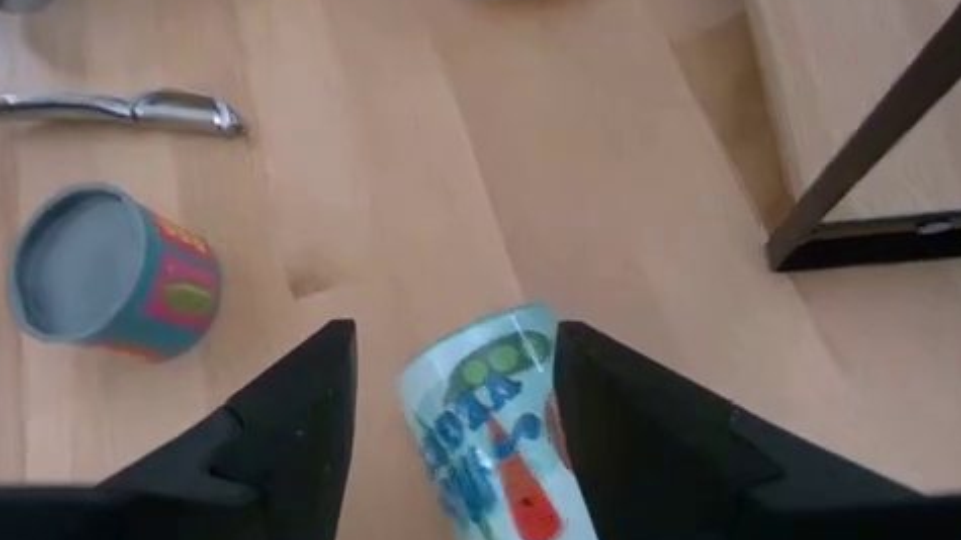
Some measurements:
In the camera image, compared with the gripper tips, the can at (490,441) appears lower.
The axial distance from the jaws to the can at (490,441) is 5.9 cm.
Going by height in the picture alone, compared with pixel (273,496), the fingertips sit higher.
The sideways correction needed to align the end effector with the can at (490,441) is 1.4 cm to the right.
